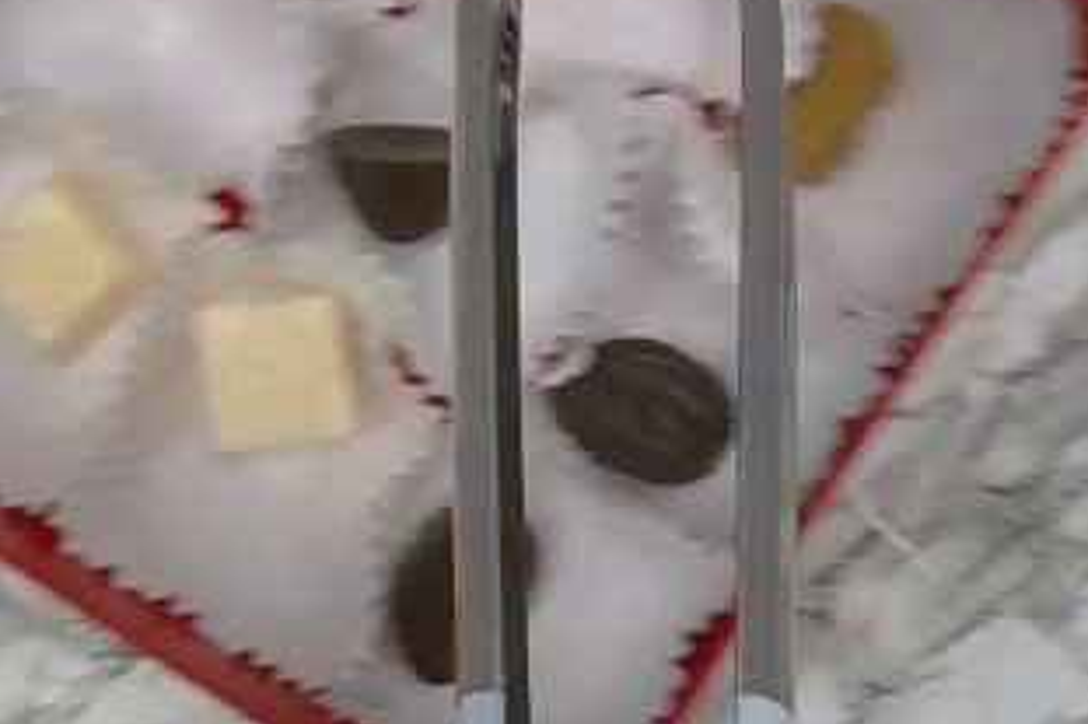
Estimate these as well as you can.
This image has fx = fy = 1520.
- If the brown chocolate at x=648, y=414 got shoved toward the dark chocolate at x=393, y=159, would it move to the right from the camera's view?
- no
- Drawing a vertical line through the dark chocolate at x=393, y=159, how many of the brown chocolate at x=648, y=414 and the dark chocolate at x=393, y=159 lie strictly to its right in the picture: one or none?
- one
